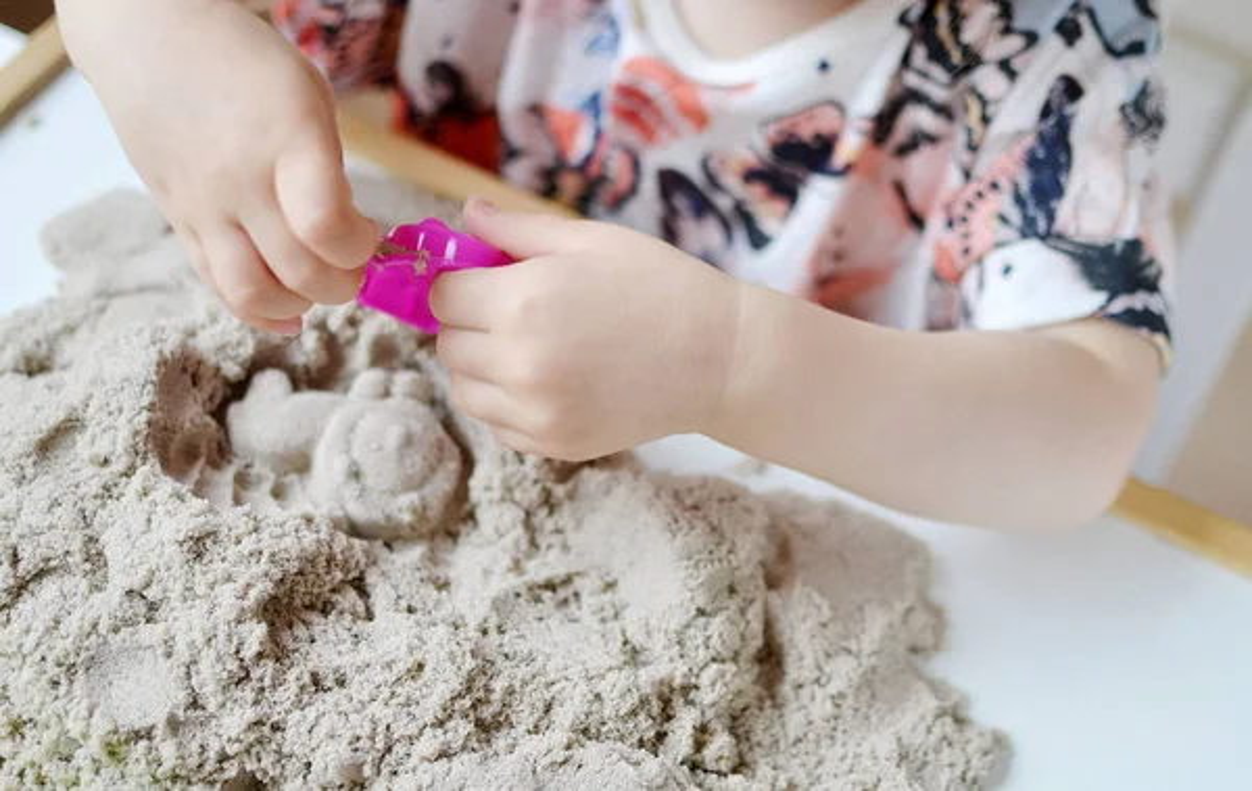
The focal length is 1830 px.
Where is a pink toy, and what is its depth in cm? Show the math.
Pixel: (420, 270)
Opposite edges: (357, 301), (476, 238)
Apparent size = sqrt((476 - 357)**2 + (301 - 238)**2) = 135 px
True size ~ 3.6 cm
Distance from the camera = focal length * true size / apparent size = 1830 * 3.6 / 135 = 48.8 cm
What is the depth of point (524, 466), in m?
0.520
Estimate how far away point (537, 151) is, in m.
0.698
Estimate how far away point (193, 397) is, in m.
0.506
